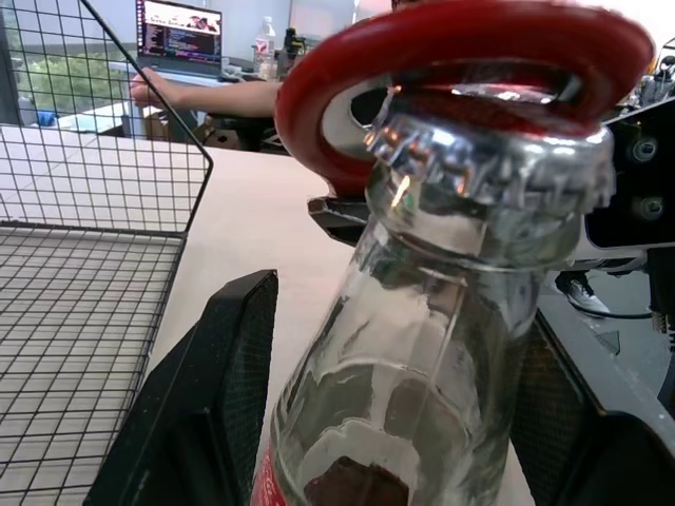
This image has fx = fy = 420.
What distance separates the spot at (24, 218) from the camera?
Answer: About 13.8 inches
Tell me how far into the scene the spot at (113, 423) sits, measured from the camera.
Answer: About 7.8 inches
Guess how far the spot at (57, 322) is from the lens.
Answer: About 9.9 inches
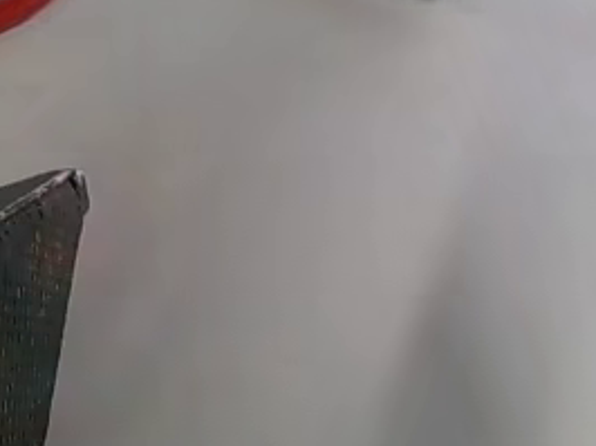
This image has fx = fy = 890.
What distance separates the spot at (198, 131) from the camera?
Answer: About 6.9 inches
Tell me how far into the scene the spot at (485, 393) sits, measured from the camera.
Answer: About 6.1 inches
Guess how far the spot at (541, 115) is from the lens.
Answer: About 8.0 inches
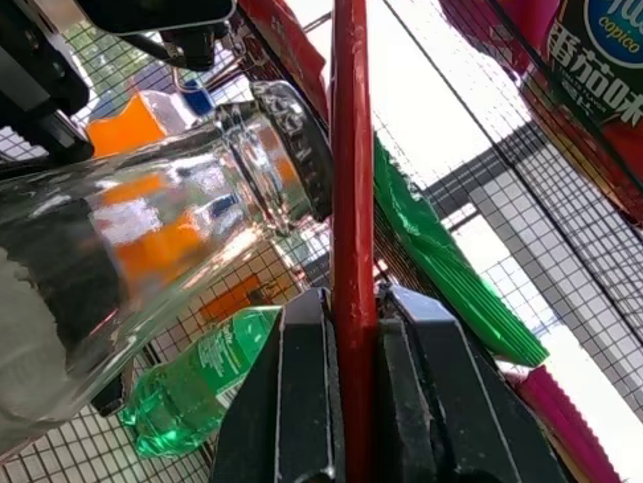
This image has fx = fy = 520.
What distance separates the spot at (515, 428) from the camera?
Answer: About 2.5 inches
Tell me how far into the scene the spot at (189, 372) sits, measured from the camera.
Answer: About 12.8 inches
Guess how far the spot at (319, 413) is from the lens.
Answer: About 2.5 inches
